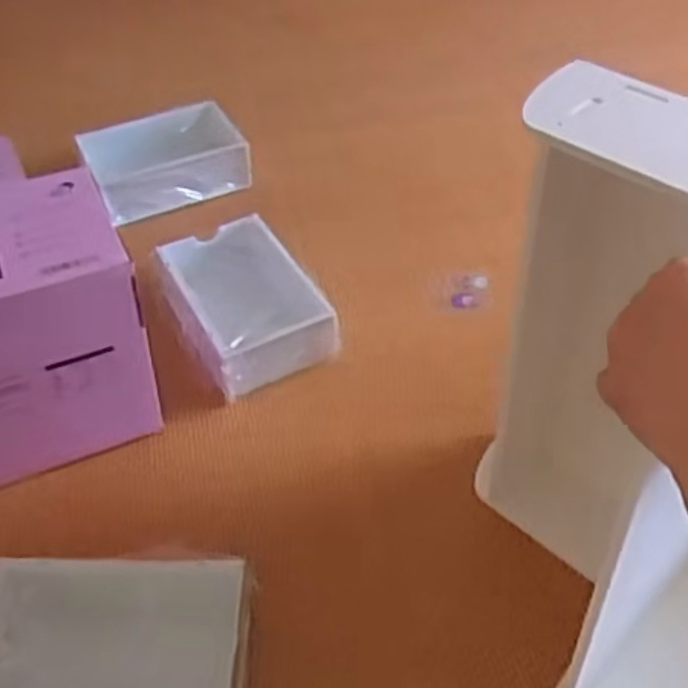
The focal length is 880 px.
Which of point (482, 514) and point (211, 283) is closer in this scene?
point (482, 514)

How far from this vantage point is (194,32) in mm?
1508

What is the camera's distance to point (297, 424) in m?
0.825

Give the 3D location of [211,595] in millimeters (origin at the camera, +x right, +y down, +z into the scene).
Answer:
(-94, 178, 636)

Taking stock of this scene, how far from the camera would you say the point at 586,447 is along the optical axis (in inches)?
29.55

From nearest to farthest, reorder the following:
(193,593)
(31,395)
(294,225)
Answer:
(193,593) < (31,395) < (294,225)

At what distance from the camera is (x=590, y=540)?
28.71 inches

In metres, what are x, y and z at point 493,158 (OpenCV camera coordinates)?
(0.192, -0.239, 1.121)

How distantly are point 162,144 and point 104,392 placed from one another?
16.67 inches

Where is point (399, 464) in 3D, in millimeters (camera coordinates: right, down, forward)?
(50, 108, 799)

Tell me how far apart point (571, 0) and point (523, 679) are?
1.207m

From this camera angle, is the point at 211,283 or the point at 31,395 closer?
the point at 31,395

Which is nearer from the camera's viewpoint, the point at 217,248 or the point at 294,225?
the point at 217,248

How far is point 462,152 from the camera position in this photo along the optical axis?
112.5 centimetres

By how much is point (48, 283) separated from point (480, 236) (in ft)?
1.929

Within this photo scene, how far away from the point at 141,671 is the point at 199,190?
61.5cm

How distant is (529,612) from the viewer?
0.689 metres

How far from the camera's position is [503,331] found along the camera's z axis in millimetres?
909

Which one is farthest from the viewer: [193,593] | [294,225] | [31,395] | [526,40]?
[526,40]

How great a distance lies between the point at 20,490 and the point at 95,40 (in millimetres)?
998

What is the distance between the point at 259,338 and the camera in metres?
0.820

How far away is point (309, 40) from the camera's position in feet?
4.870

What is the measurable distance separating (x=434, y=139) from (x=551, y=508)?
565 mm
